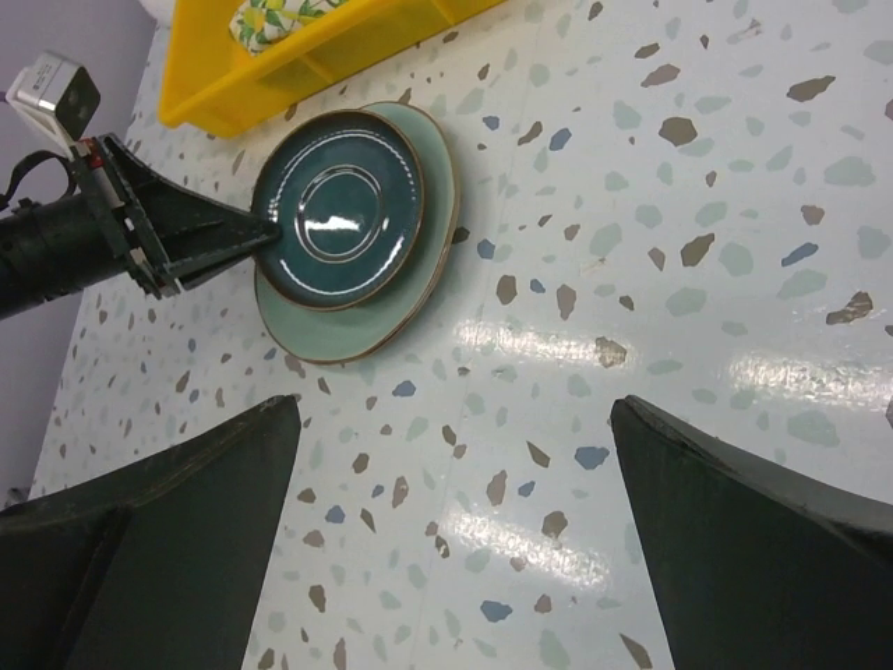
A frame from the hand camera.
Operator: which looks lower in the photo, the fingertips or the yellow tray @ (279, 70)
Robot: The fingertips.
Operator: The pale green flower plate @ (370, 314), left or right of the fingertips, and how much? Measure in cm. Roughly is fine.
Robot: 6cm left.
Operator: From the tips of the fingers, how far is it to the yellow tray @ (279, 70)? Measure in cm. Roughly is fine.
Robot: 41cm.
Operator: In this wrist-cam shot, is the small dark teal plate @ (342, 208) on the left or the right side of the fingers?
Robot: Left.
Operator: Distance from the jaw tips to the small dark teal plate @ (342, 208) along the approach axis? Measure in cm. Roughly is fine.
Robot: 24cm.
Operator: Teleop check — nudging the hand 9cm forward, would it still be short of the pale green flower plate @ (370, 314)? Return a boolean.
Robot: True
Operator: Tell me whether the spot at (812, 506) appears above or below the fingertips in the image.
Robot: Below.
